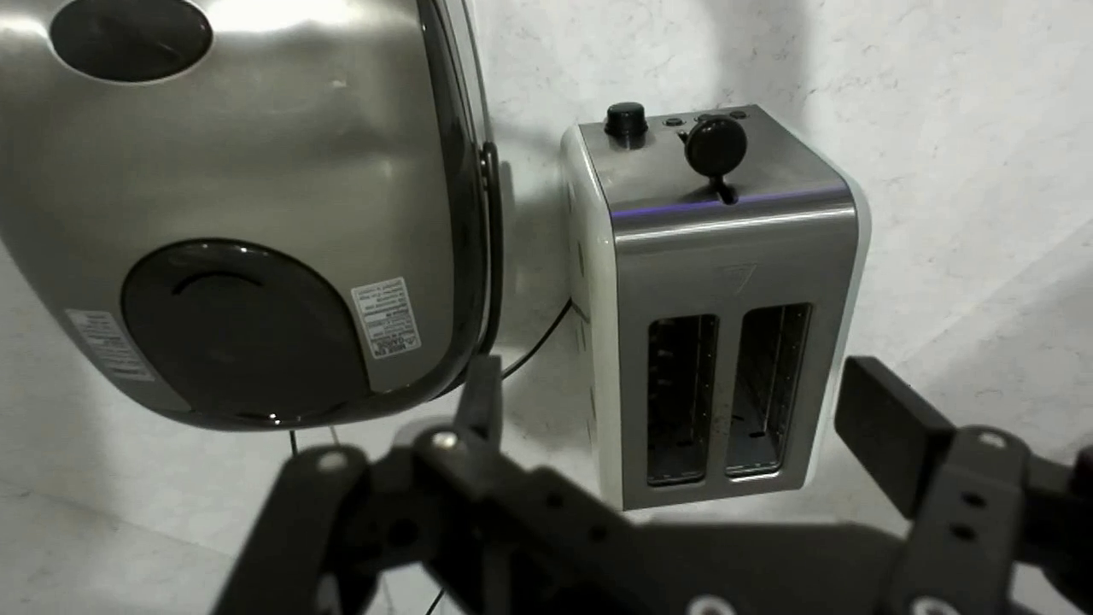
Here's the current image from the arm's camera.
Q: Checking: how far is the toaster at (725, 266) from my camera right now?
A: About 331 millimeters
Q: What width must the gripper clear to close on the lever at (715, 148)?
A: About 32 millimeters
